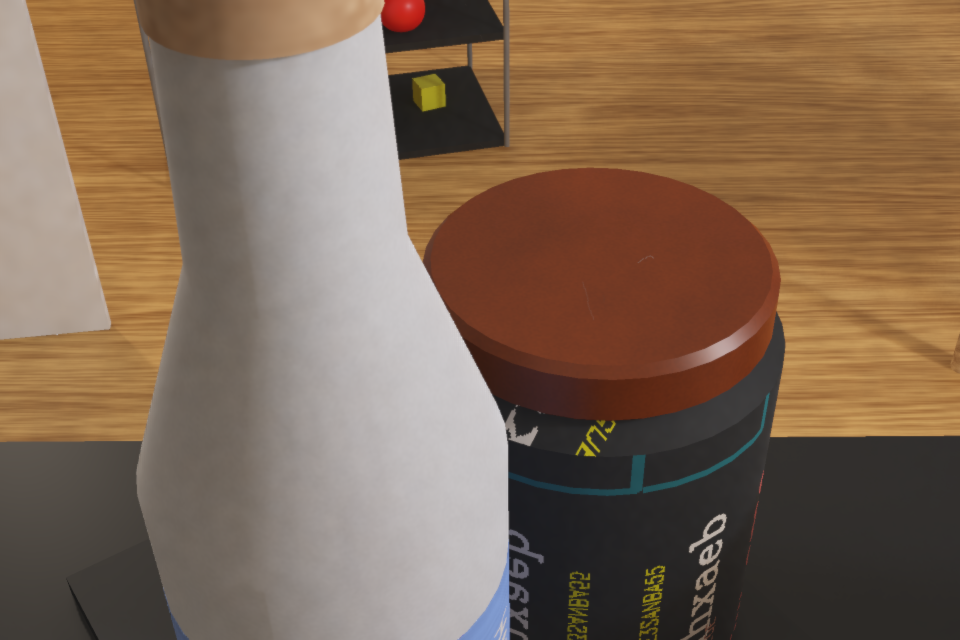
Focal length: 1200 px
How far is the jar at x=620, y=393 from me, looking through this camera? 24 centimeters
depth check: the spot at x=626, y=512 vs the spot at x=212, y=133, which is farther The spot at x=626, y=512
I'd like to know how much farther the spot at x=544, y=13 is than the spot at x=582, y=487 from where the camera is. 207 centimeters
